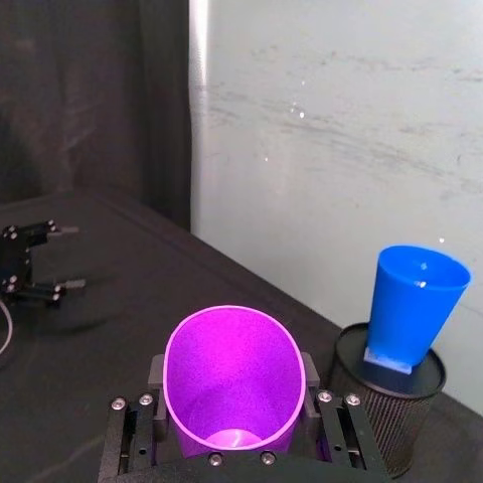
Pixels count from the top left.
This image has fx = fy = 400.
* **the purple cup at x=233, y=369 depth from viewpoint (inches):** 6.7
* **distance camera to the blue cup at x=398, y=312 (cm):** 28.5
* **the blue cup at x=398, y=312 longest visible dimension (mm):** 93
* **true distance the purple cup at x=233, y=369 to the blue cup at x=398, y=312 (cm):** 17.3
